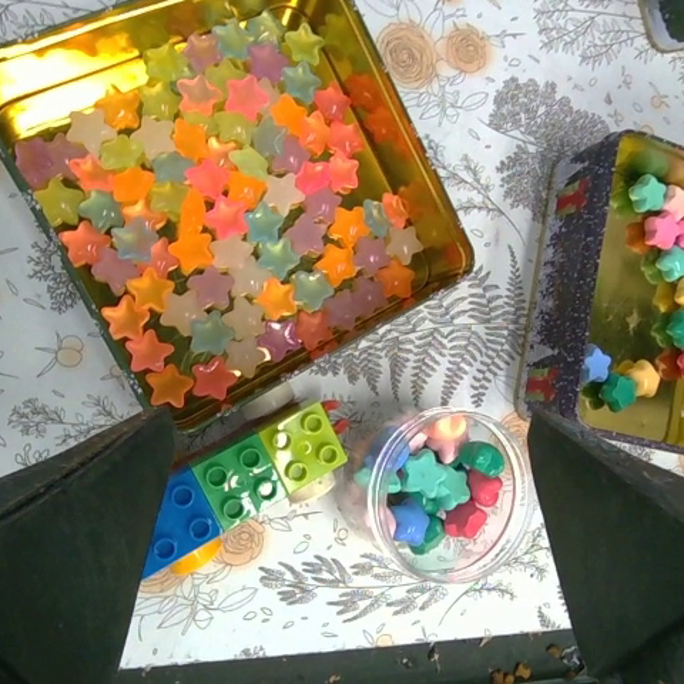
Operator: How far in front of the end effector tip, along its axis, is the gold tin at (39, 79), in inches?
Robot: 7.0 inches
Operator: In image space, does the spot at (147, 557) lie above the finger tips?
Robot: no
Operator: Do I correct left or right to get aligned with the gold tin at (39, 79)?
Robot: left
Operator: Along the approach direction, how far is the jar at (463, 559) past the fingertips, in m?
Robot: 0.042 meters
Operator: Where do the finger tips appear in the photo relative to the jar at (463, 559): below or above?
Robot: above
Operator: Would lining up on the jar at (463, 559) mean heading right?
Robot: yes
